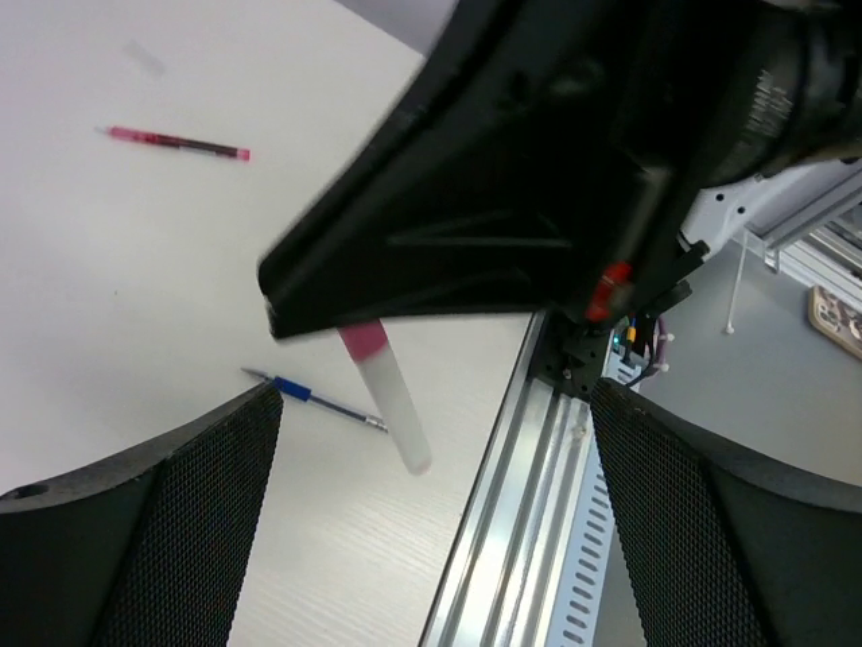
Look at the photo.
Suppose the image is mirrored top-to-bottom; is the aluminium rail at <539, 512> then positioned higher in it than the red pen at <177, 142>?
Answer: Yes.
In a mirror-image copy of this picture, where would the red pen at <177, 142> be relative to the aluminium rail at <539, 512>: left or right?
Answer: Right.
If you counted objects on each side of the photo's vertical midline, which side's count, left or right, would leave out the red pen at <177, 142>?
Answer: Right.
